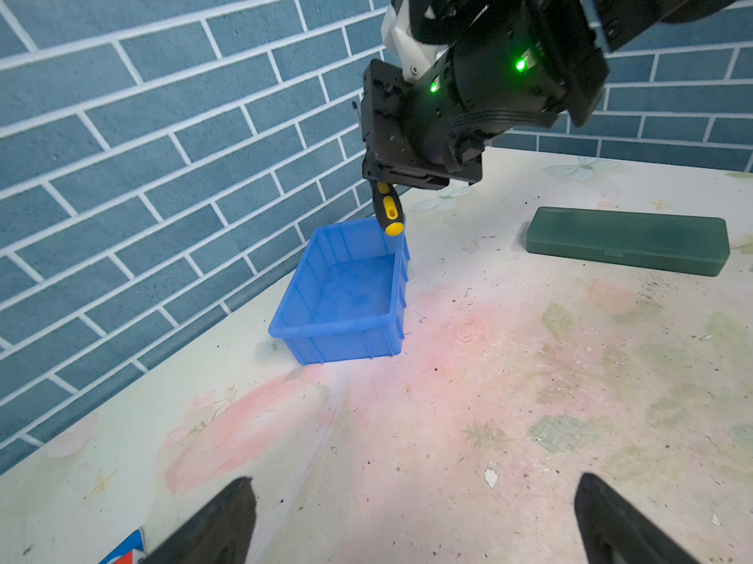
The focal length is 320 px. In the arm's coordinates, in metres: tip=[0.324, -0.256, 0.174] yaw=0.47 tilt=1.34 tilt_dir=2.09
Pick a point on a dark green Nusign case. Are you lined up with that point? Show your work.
Dark green Nusign case: pixel (673, 243)
Where the gripper would land if it went straight down: below the image
Gap right in the image ≈ 0.254 m
Gap up in the image ≈ 0.253 m
Image right, in the arm's axes = (cos(yaw), sin(yaw)) = (cos(0.47), sin(0.47)) = (0.892, 0.453)
Image up, in the arm's axes = (-sin(yaw), cos(yaw)) = (-0.453, 0.892)
Move = gap right × image right + gap up × image up = 0.254 × (0.892, 0.453) + 0.253 × (-0.453, 0.892) = (0.112, 0.341) m
New position = tip + move = (0.324, -0.256) + (0.112, 0.341) = (0.436, 0.085) m
Distance to move = √(0.112² + 0.341²) = 0.359 m
Lined up (within 0.02 m)? 0.359 ≥ 0.02, so no
